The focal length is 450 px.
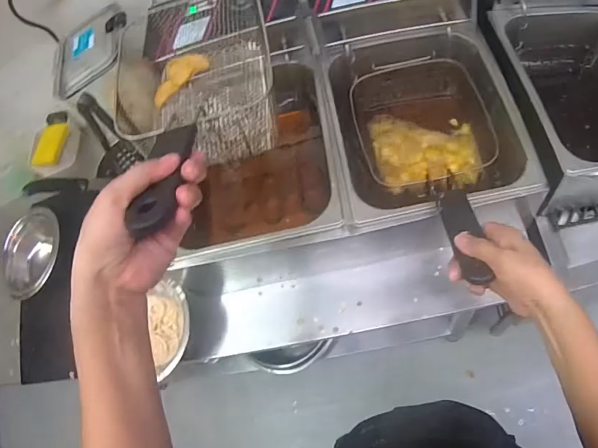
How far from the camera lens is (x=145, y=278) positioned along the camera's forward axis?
30.5cm

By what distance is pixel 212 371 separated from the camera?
1.508 meters

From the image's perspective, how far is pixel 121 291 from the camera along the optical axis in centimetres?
29.3

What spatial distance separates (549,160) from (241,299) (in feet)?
1.718

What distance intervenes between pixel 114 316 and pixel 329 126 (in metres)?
0.430

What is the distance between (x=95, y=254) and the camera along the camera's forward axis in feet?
0.919

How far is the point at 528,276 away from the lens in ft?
1.228

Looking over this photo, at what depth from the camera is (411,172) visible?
0.663 meters

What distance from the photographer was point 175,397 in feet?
5.014

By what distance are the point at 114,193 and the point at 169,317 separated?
492mm

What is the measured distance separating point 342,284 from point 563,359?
384 mm

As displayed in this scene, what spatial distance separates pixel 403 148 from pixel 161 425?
1.744 ft

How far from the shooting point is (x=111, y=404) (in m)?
0.292

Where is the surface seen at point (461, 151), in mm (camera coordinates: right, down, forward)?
(252, -118, 663)

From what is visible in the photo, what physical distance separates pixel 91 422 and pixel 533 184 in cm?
56.3

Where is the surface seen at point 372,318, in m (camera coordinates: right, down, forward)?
(0.114, 0.149, 0.682)

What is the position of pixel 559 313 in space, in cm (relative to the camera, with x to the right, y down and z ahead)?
(24.0, 8.0, 35.7)

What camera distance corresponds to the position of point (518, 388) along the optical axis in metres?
1.218
